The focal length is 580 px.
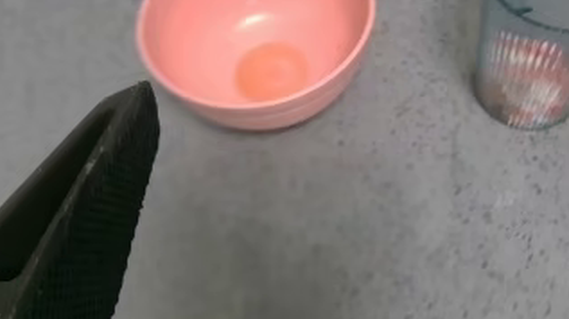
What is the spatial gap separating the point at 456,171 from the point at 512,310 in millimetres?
91

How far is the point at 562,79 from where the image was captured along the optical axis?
31.2 cm

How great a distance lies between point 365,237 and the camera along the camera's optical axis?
35.3 centimetres

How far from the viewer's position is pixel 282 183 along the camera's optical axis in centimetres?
37.9

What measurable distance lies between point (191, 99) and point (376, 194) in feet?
0.421

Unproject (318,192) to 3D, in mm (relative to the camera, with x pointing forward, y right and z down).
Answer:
(372, 23, 21)

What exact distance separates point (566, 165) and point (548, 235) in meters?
0.050

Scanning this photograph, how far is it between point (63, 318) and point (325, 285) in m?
0.271

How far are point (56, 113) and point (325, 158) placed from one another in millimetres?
203

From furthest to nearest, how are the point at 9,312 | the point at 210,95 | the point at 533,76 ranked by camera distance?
the point at 210,95 > the point at 533,76 > the point at 9,312

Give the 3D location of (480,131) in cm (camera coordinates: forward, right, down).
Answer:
(37.4, 12.9, -1.8)

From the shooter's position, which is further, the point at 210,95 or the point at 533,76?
the point at 210,95

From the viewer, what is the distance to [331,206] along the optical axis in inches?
14.40

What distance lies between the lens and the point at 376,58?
16.34 inches

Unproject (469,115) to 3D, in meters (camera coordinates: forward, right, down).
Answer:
(0.382, 0.125, -0.030)

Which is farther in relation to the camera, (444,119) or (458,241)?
(444,119)

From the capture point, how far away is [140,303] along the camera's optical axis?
1.166ft

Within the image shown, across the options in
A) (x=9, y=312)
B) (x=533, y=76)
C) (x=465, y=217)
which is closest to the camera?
(x=9, y=312)

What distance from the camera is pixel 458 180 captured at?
14.21 inches

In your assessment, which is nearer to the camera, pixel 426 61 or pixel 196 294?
pixel 196 294

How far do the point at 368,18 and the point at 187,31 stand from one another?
12.8cm

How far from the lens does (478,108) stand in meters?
0.383

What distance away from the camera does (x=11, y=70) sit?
462 mm
